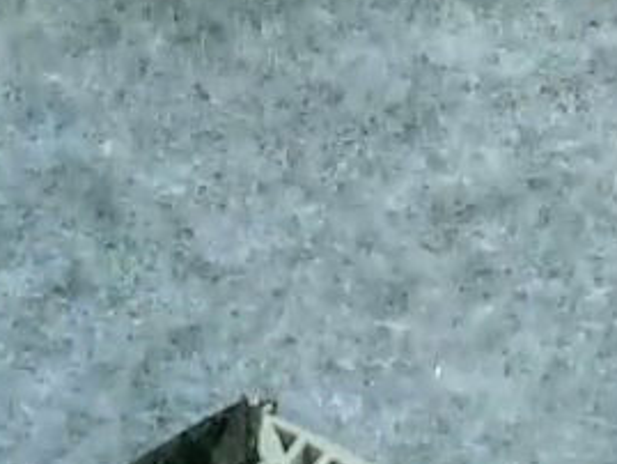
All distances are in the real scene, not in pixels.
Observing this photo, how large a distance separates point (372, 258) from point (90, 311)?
0.039m

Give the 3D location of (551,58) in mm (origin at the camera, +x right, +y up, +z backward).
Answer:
(34, 24, -147)

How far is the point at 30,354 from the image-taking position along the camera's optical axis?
13.8 centimetres

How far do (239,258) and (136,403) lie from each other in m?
0.024

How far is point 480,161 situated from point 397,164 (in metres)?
0.012

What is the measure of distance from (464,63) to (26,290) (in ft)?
0.223

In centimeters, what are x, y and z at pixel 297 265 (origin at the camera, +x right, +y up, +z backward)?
(-0.2, -0.5, -14.1)

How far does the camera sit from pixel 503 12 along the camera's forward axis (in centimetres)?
14.8

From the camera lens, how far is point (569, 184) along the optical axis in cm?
14.4

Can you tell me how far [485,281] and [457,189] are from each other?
0.013 meters

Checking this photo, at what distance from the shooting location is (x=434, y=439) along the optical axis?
0.452ft

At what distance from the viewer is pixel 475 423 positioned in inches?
5.45

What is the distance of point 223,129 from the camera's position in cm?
14.4

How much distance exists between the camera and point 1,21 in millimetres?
145

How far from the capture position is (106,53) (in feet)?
0.474

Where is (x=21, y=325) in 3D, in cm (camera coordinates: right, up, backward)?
(-3.8, -1.2, -13.8)

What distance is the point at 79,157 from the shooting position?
14.2 centimetres
